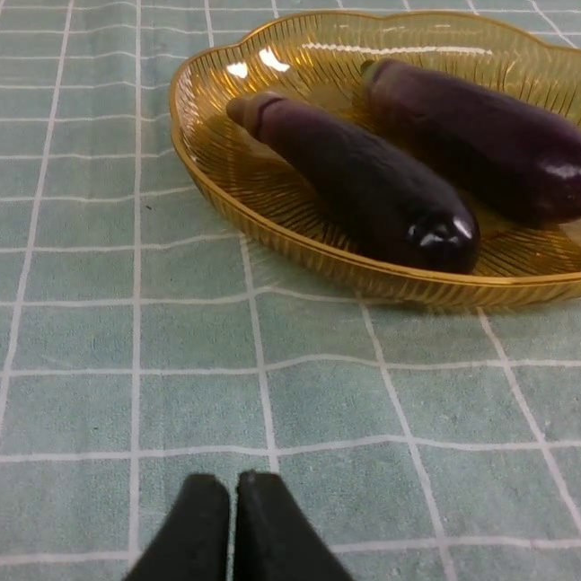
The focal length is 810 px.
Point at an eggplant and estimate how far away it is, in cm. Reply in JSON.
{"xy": [407, 220], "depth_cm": 31.8}
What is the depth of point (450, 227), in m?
0.314
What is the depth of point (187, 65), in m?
0.398
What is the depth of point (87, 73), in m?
0.479
